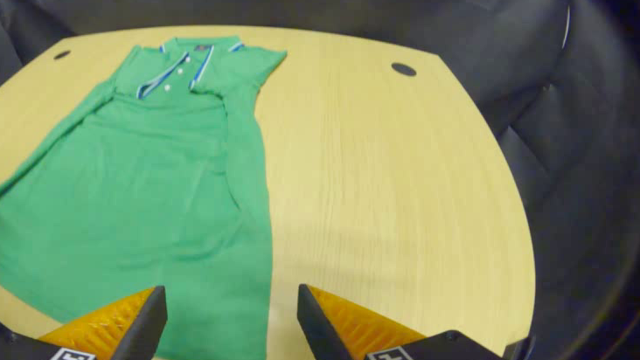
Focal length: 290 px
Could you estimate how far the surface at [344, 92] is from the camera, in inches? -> 17.3 in.
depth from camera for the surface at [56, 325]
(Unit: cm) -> 13.8 cm.
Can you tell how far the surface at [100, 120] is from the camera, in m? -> 0.307 m.
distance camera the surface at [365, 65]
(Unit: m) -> 0.519 m.
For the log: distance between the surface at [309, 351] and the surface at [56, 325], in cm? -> 23.5 cm.
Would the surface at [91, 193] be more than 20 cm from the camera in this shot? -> Yep.
